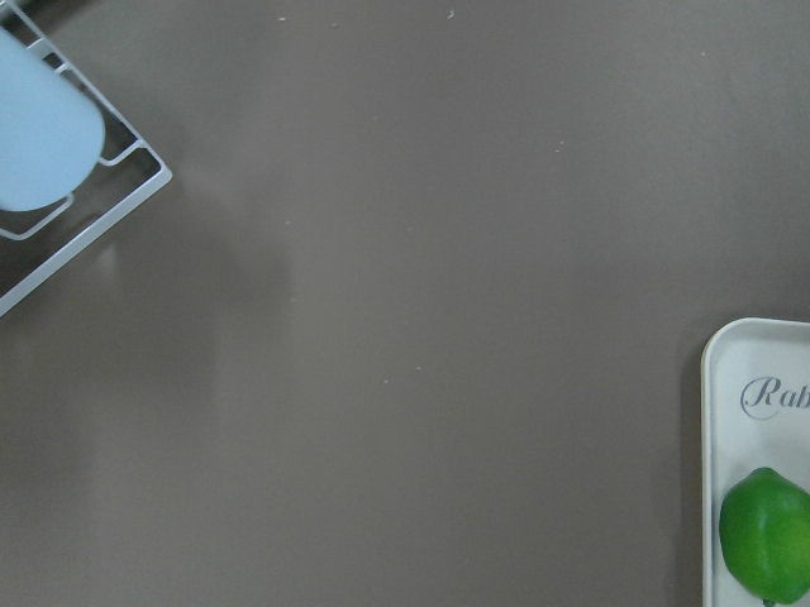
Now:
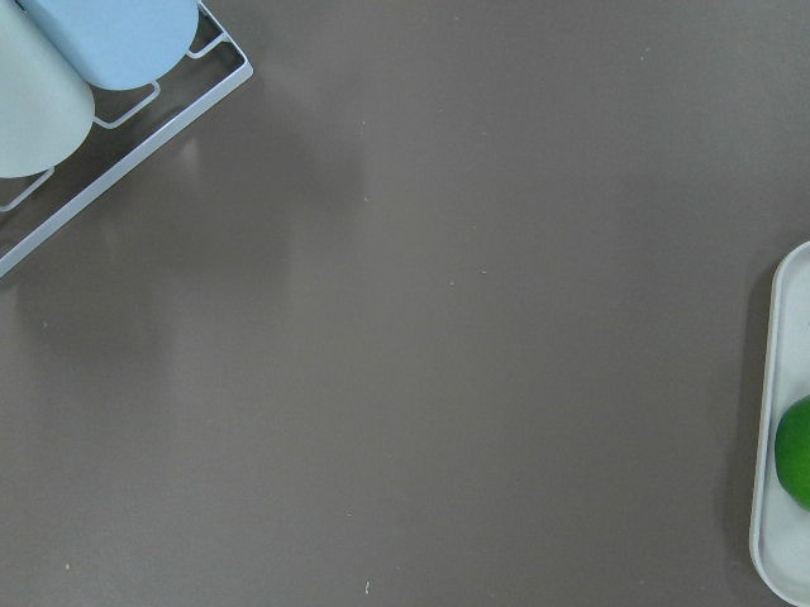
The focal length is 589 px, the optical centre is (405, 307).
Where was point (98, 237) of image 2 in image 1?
[8, 353]
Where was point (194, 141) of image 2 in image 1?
[112, 246]
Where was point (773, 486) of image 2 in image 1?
[722, 573]
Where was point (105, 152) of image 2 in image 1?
[15, 264]
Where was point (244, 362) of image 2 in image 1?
[169, 480]
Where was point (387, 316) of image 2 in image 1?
[320, 421]
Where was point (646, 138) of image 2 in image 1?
[568, 226]
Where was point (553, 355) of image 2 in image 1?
[493, 451]
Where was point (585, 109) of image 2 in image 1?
[507, 200]
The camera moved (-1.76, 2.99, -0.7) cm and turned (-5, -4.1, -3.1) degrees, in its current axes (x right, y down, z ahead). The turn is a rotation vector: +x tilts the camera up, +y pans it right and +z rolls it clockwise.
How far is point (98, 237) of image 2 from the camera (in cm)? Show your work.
Same point in image 1: (8, 353)
Lens distortion: small
Without the rotation = (8, 353) rotated by (5, 4.1, 3.1) degrees = (67, 281)
Disparity in y = 281 - 237 = 44 px
Pixels from centre = 281 - 307 = -26 px
Depth = (focal length × move down - pixels from centre × move ahead) / disparity = (589 × 2.99 - (-26) × (-0.7)) / 44 = (1761.11 - 18.2) / 44 = 1742.91 / 44 = 39.6 cm
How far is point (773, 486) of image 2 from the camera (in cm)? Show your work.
Same point in image 1: (722, 573)
Lens distortion: small
Without the rotation = (722, 573) rotated by (5, 4.1, 3.1) degrees = (752, 540)
Disparity in y = 540 - 486 = 54 px
Pixels from centre = 540 - 307 = 233 px
Depth = (focal length × move down - pixels from centre × move ahead) / disparity = (589 × 2.99 - 233 × (-0.7)) / 54 = (1761.11 - (-163.1)) / 54 = 1924.21 / 54 = 35.6 cm
